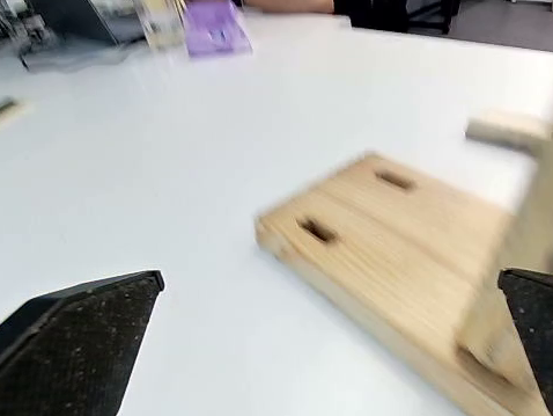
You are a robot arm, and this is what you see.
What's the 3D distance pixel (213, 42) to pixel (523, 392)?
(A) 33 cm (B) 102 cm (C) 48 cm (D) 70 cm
D

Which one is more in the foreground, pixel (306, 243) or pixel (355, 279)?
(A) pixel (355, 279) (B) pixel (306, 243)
A

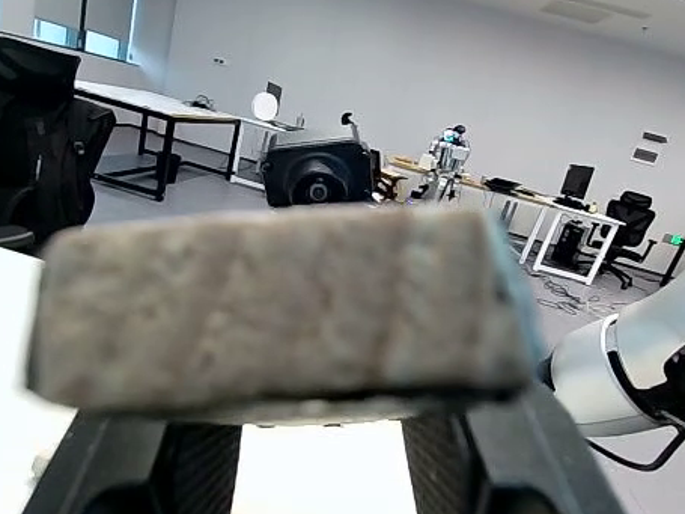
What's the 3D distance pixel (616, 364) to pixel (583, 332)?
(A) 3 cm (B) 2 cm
A

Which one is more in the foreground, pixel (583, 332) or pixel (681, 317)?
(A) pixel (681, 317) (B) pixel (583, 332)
A

